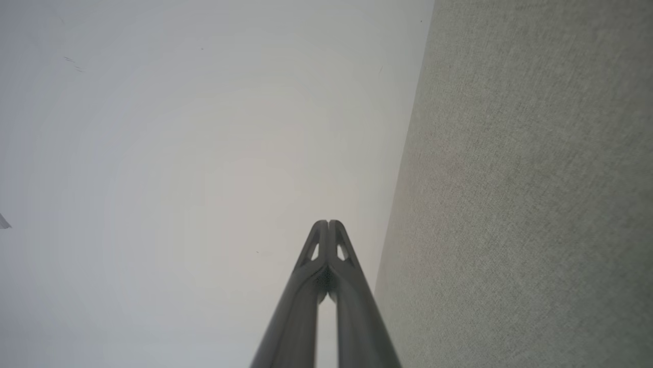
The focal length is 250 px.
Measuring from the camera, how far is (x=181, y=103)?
0.467 metres

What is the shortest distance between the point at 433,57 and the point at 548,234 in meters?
0.218

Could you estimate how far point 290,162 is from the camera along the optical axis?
539mm

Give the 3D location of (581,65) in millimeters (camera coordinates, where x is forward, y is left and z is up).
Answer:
(114, -123, 66)

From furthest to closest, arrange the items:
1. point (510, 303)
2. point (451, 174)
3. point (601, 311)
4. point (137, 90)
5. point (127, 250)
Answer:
1. point (127, 250)
2. point (137, 90)
3. point (451, 174)
4. point (510, 303)
5. point (601, 311)

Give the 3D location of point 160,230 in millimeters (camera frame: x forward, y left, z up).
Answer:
(571, 381, -63)

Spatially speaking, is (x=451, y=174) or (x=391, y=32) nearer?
(x=451, y=174)

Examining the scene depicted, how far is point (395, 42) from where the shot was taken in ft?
1.549

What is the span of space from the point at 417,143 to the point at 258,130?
32.7 centimetres

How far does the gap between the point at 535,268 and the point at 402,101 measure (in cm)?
45.8

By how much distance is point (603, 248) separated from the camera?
0.108 meters

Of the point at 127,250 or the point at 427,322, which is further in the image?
the point at 127,250

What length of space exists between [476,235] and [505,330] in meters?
0.066

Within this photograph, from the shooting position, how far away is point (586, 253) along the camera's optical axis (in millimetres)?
115

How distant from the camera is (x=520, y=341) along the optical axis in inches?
5.94

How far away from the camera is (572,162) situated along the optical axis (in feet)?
0.396

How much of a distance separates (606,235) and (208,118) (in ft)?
1.790

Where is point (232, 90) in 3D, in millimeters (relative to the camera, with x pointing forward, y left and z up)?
(468, 175, 211)

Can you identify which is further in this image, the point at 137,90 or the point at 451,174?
the point at 137,90

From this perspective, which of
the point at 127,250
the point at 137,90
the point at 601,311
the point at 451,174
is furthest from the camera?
the point at 127,250

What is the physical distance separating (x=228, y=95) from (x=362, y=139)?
10.96 inches

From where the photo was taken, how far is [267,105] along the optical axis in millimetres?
487

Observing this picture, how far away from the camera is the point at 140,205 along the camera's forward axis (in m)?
0.539
